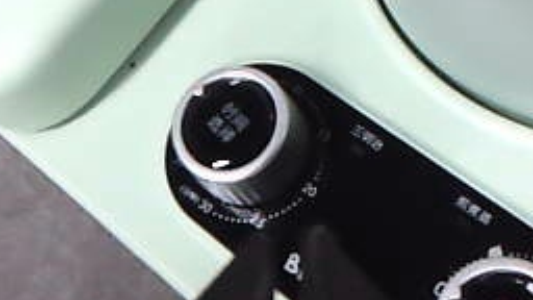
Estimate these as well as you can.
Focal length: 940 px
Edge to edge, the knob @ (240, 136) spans 36 mm.
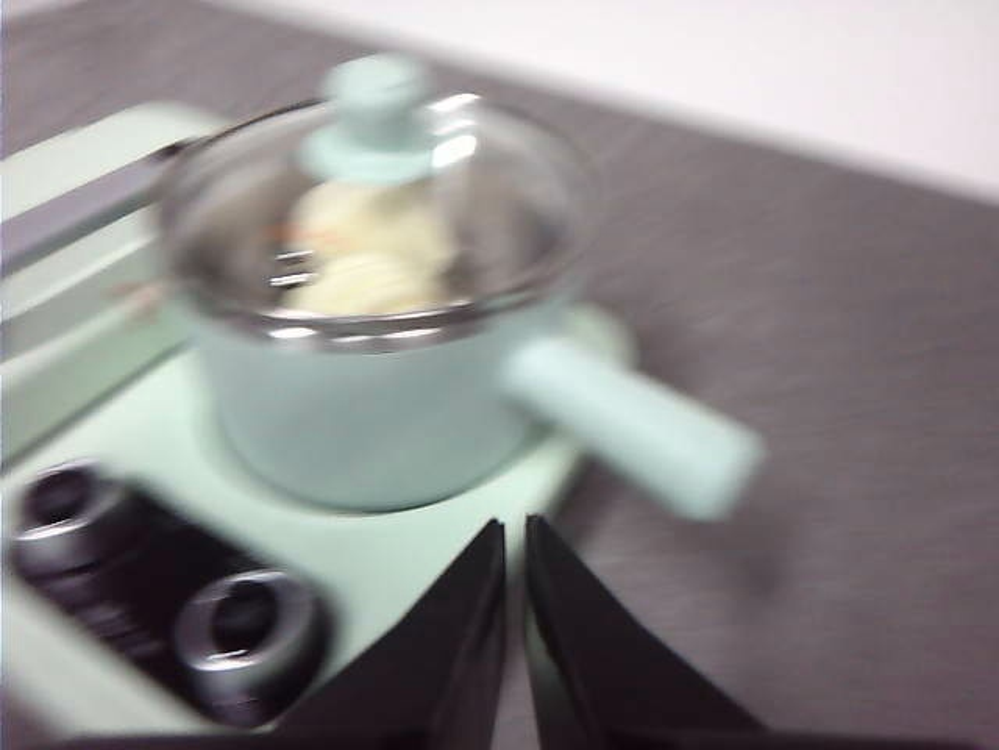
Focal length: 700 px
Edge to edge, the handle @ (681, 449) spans 30 mm.
